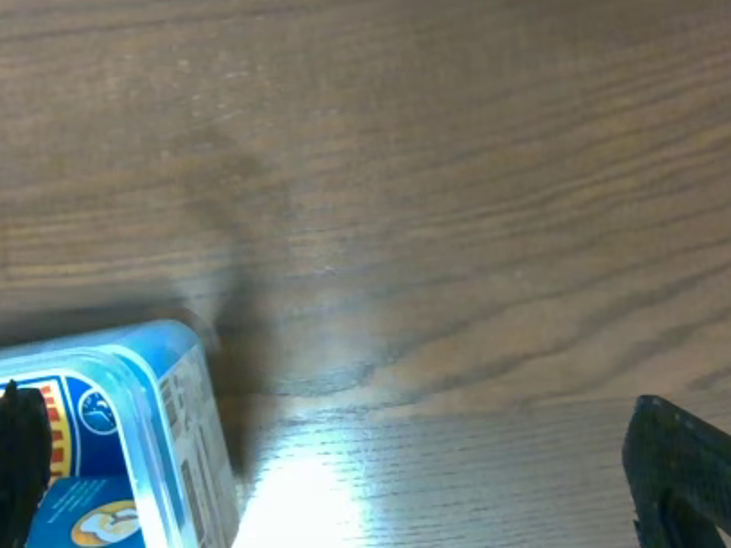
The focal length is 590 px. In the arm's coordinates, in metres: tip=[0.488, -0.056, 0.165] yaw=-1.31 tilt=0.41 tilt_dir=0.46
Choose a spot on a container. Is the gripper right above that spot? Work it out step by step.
Container: pixel (119, 380)
Spot straight below the gripper: (369, 294)
Offset right in the image ≈ -0.077 m
Offset up in the image ≈ -0.017 m
Image right, in the arm's axes = (cos(yaw), sin(yaw)) = (cos(-1.31), sin(-1.31)) = (0.258, -0.966)
Image up, in the arm's axes = (-sin(yaw), cos(yaw)) = (0.966, 0.258)
Move = offset right × image right + offset up × image up = -0.077 × (0.258, -0.966) + (-0.017) × (0.966, 0.258) = (-0.036, 0.070) m
Target = tip + move = (0.488, -0.056) + (-0.036, 0.070) = (0.452, 0.014) m
Distance to move = √((-0.036)² + 0.070²) = 0.079 m
Lined up (within 0.02 m)? 0.079 ≥ 0.02, so no
